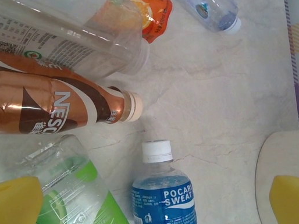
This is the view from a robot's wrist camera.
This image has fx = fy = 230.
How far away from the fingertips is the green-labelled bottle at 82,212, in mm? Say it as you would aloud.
ninety-five millimetres
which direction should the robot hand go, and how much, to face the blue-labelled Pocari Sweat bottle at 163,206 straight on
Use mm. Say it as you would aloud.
eight millimetres to the right and one hundred three millimetres down
